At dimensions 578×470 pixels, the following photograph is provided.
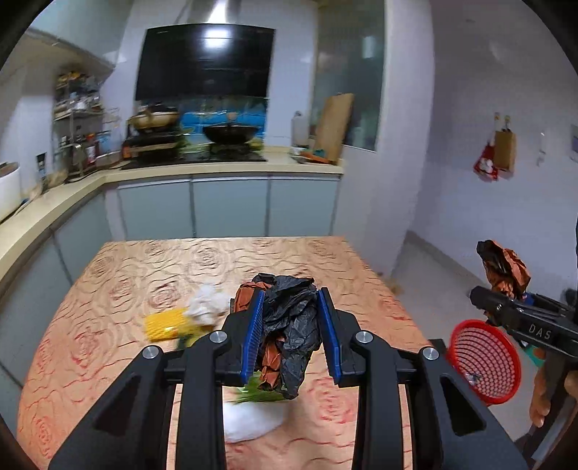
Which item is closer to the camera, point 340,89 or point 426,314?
point 340,89

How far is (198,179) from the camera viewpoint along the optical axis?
91.2cm

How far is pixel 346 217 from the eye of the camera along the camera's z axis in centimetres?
114.0

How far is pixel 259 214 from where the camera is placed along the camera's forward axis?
1.082 metres

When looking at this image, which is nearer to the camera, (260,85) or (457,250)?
(260,85)

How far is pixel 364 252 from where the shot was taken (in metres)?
1.079

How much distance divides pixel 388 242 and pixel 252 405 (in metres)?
1.100

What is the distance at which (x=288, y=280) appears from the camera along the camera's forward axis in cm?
11.8

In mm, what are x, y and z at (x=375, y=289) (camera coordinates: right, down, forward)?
(171, 106, 410)

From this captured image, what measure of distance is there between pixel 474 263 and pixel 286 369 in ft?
7.380

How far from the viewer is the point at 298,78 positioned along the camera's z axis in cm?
130.5

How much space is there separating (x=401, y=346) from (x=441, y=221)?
7.056 feet

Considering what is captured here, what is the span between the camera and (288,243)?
548mm

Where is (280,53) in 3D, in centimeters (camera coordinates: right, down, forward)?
(-6.0, -125.2, 117.2)

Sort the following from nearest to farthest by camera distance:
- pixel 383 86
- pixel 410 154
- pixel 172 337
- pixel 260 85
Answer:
pixel 172 337, pixel 383 86, pixel 410 154, pixel 260 85

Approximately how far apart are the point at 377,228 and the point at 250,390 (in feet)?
3.201

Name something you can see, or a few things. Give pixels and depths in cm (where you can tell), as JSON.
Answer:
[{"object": "rose-patterned table", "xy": [118, 290], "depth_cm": 31.8}, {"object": "white wad", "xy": [252, 421], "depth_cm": 15.9}, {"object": "basket", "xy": [485, 359]}, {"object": "crumpled black plastic bag", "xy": [292, 319], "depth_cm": 10.6}]

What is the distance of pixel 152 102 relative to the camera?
3.286 ft
